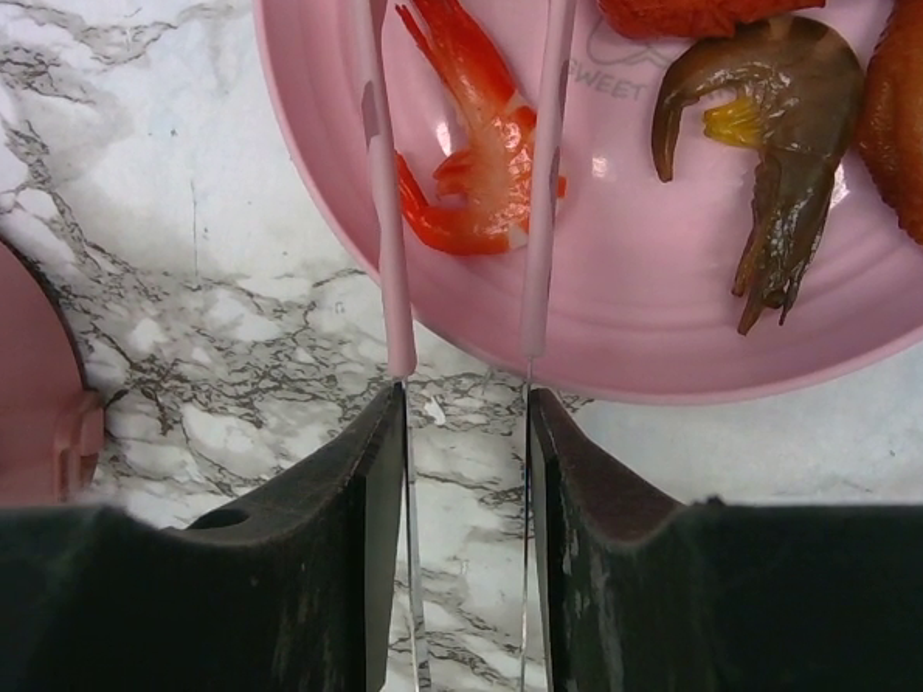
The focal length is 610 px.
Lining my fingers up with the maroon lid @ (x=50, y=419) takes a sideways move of 15.1cm to the left.
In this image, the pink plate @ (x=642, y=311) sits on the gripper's right.
